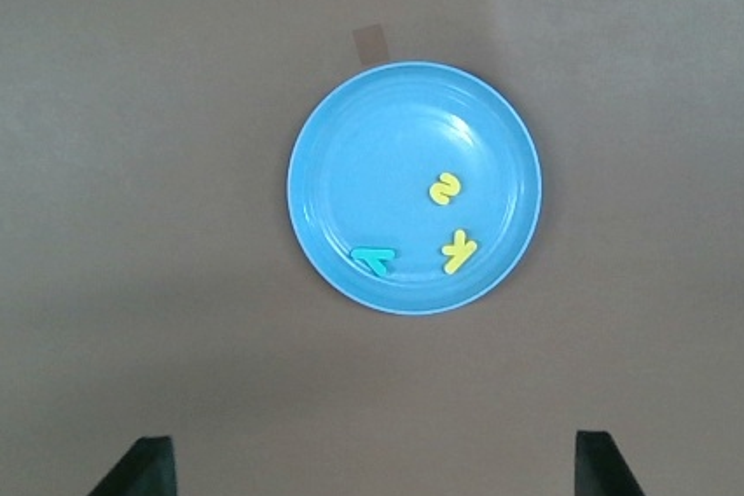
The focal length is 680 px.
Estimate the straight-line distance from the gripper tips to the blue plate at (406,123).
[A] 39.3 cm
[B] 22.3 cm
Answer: [A] 39.3 cm
